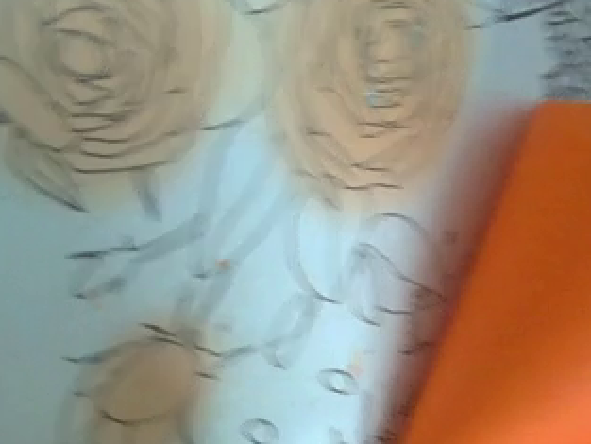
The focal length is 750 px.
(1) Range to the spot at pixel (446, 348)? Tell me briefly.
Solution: Looks like 12.3 cm.
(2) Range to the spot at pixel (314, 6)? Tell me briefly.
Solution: Looks like 9.2 cm.
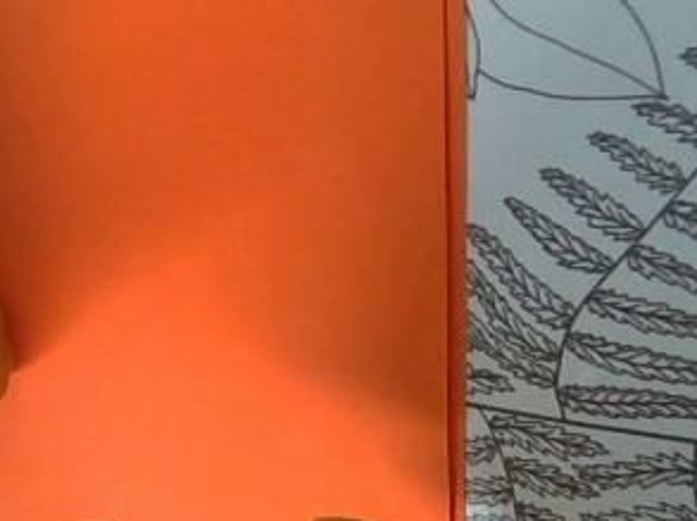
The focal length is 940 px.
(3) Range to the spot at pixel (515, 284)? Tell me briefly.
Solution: Looks like 9.6 cm.
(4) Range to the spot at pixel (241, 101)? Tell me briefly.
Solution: Looks like 10.9 cm.
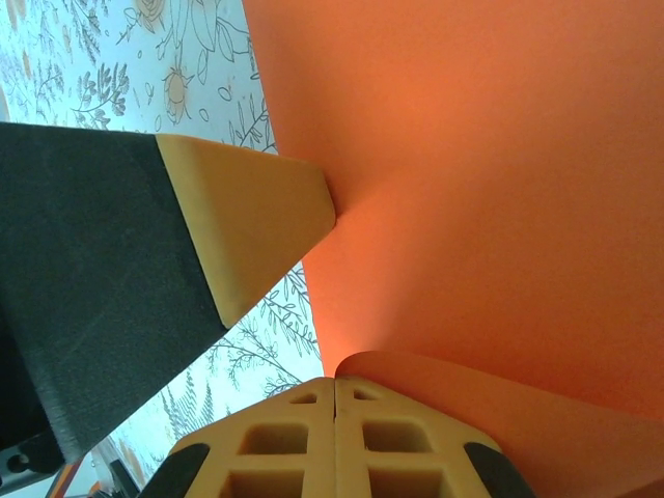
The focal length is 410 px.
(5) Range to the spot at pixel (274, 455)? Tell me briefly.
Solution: Looks like 6.1 cm.
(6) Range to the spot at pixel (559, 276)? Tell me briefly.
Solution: Looks like 6.5 cm.
